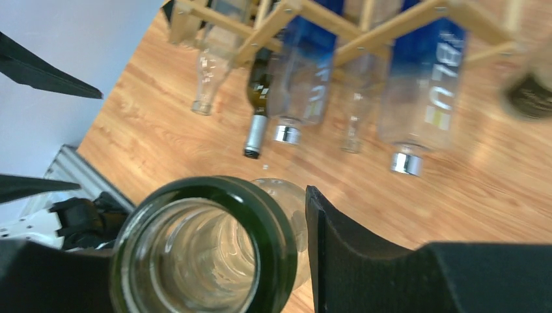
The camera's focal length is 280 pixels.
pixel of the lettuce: Not found
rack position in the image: 312,19
